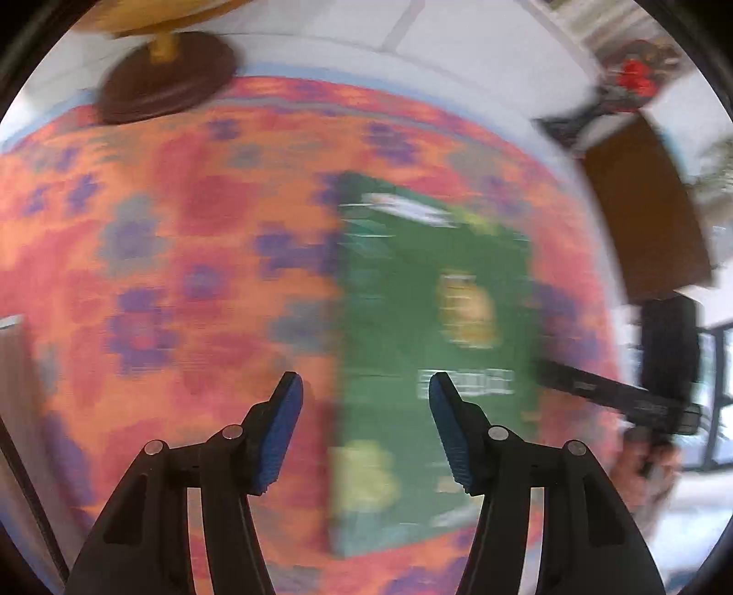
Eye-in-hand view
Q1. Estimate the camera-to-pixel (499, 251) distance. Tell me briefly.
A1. 20.8 centimetres, roughly.

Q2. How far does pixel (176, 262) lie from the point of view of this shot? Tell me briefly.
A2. The camera is 11.4 centimetres from pixel (176, 262).

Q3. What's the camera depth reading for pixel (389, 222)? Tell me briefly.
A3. 16.9 centimetres or so.

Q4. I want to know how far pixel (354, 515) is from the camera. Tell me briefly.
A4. Looks like 12.0 centimetres.

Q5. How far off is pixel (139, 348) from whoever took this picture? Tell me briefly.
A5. It's roughly 9.9 centimetres from the lens.

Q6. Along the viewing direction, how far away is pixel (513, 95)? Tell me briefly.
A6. About 32.4 centimetres.

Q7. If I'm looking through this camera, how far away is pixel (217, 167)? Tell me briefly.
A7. 13.1 centimetres.

